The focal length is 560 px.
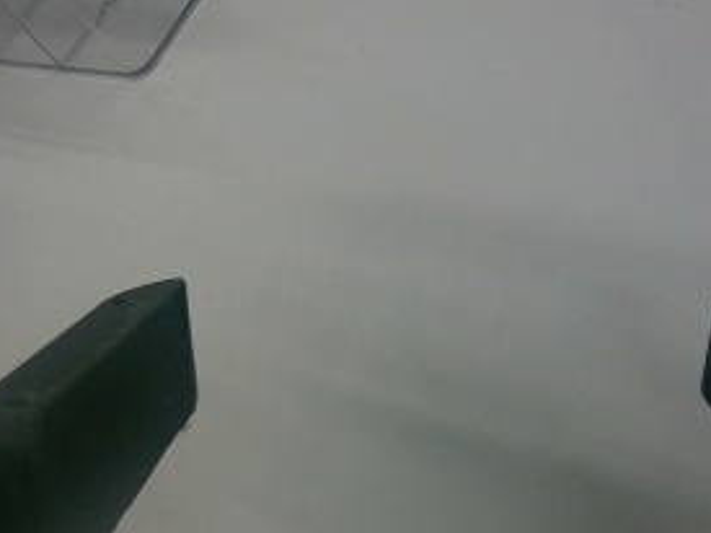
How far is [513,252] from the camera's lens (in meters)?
0.152

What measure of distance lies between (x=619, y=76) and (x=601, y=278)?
0.236ft

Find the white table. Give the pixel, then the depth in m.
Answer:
[520, 177], 0.162 m

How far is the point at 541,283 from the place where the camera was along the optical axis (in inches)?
5.72

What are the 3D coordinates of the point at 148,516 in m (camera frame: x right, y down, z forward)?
(-0.051, 0.062, 0.143)

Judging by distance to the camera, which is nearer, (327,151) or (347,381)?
(347,381)

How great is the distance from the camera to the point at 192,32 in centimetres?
23.5

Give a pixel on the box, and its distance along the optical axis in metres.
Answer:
[60, 6], 0.264 metres

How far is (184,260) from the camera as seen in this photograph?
0.585 feet

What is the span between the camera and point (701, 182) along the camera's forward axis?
0.147 metres

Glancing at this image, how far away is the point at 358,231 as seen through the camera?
0.168 metres

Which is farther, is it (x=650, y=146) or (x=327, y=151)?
(x=327, y=151)

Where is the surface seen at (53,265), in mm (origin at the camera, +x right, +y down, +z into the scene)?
(-99, 0, 191)

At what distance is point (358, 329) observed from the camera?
0.500ft

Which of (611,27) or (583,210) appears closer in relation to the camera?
(583,210)

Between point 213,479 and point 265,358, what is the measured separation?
3.3 centimetres

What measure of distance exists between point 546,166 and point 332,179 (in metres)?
0.066

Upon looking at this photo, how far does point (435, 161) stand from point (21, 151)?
161mm

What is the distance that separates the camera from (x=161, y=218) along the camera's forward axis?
18.9 cm
